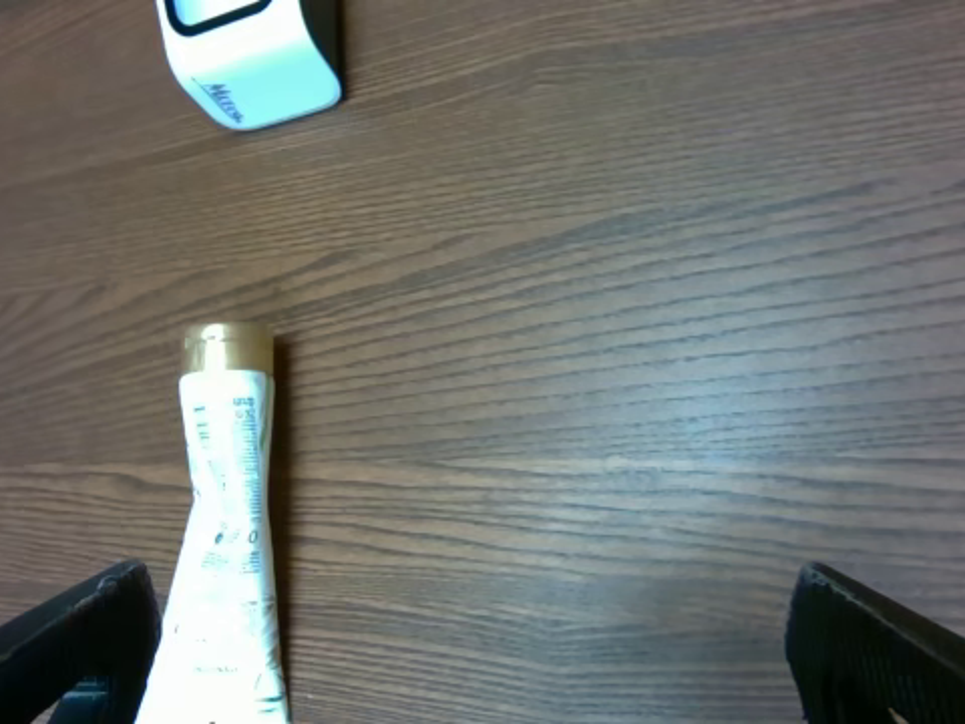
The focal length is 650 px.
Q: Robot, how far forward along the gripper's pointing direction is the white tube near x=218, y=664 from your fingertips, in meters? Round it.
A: Still 0.15 meters.
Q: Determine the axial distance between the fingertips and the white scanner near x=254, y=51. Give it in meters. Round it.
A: The white scanner near x=254, y=51 is 0.32 meters ahead.
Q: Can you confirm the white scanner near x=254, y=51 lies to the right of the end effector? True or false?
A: False
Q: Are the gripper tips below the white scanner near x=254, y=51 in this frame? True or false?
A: True.
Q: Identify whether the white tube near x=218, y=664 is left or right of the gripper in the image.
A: Easy: left.
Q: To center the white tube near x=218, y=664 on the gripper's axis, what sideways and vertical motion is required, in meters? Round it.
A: Move 0.12 meters to the left and 0.19 meters down.
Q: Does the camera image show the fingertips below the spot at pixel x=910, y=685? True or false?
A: False.
